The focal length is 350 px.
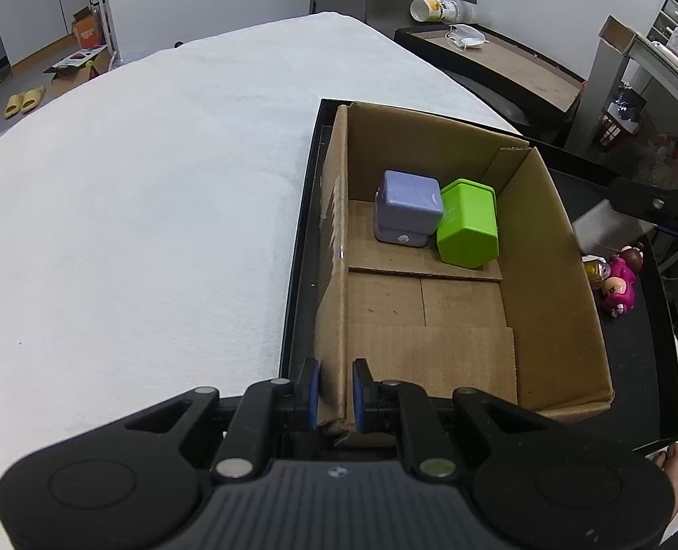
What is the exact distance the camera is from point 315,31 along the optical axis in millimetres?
494

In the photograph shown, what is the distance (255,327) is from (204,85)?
1.141 ft

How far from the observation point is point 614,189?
13.9 cm

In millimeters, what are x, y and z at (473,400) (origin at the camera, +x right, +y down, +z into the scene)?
(37, 34, 86)

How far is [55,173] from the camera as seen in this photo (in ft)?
0.96

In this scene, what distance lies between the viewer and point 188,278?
250 millimetres

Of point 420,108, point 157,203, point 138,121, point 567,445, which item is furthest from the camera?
point 420,108

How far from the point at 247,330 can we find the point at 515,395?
19.7cm

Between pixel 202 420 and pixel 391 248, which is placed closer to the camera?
pixel 202 420

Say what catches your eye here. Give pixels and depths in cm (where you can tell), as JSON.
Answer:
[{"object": "white tabletop", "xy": [131, 206], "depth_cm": 27.9}, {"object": "white charger", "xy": [594, 227], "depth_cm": 16.1}, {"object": "box", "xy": [555, 271], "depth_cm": 19.6}, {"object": "green cube", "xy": [469, 230], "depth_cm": 23.2}, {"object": "purple cube", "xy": [408, 211], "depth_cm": 23.9}, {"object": "black tray", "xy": [653, 369]}]

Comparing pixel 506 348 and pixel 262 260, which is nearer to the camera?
pixel 506 348

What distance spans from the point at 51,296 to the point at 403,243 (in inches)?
12.08

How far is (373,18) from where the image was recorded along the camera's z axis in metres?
0.63

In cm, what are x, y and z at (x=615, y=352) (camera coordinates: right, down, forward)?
(28.0, 7.5, 26.1)

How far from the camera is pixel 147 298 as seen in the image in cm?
23.7

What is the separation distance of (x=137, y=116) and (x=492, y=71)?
0.54 metres

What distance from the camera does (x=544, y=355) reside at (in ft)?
0.64

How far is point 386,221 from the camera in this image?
251mm
